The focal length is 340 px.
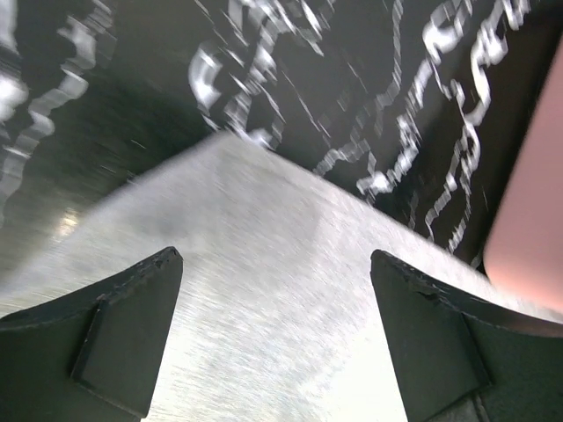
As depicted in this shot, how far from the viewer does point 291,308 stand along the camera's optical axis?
0.647ft

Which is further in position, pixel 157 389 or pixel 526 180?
pixel 526 180

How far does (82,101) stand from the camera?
15.6 cm

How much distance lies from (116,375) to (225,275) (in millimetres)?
94

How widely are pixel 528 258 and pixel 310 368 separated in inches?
6.00

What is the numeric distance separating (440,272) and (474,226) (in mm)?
42

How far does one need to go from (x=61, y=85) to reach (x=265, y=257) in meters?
0.13

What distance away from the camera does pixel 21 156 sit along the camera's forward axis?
5.90 inches

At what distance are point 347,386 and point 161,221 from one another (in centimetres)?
15.1

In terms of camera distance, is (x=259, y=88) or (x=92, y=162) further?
(x=259, y=88)

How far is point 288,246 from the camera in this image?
0.636 feet

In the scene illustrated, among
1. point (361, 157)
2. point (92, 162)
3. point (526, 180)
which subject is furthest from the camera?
point (526, 180)

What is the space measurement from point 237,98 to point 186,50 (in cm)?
3.3

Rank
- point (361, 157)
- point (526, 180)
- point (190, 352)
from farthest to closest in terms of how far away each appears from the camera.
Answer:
point (526, 180) > point (361, 157) > point (190, 352)

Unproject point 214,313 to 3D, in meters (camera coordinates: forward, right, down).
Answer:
(0.183, -0.037, 0.053)

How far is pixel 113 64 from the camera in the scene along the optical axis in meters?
0.16

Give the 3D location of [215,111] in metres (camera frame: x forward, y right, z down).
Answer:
(0.175, -0.035, -0.053)

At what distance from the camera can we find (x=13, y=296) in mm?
153

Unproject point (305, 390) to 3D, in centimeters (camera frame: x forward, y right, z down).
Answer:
(20.4, 1.4, 10.6)

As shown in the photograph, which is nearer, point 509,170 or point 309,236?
point 309,236

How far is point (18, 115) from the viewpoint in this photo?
0.487 feet

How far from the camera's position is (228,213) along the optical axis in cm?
18.1

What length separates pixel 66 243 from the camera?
15.8 centimetres
